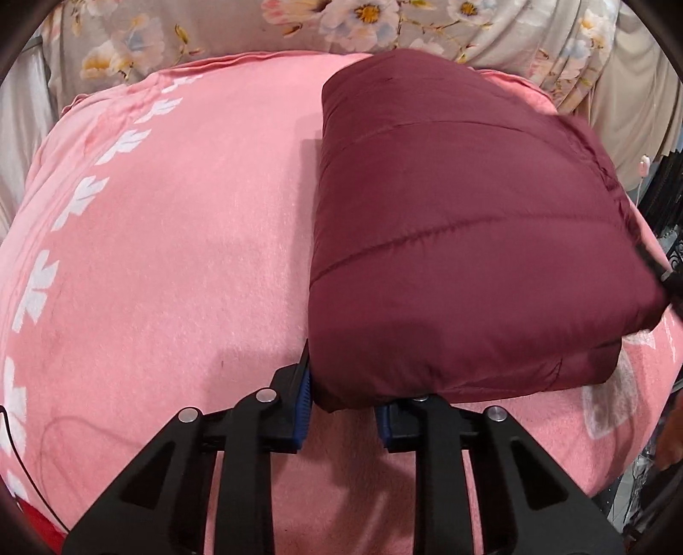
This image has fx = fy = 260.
i need the depth for the point at (410,497)
(Unit: mm) Digits only.
90
Depth to the point at (343,455), please. (Unit: mm) Digits only.
103
What's the camera depth reading for the point at (427,205)? (Unit: mm) Digits only.
81
The point at (484,314) closer than 100 mm to the lens? Answer yes or no.
yes
Say the depth of the point at (339,250). (Unit: mm) Digits only.
94
How far does the point at (178,183) lie from the point of view of this shot? (Unit: mm) Digits only.
221
For this image, determine the depth of the point at (290,436). (Unit: mm) Digits only.
64
